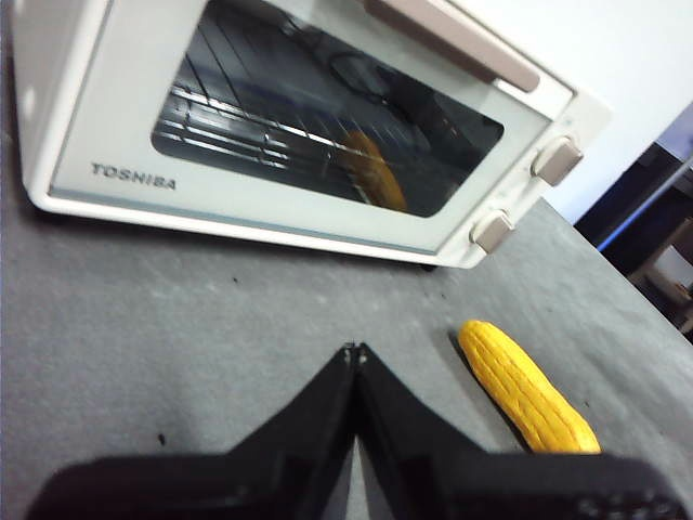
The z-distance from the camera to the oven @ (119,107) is 22 centimeters.
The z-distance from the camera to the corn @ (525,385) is 35 centimeters.
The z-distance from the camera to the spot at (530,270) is 65 centimeters.
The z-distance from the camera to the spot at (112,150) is 23 centimeters.
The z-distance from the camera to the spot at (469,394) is 36 centimeters.
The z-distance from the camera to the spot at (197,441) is 22 centimeters.
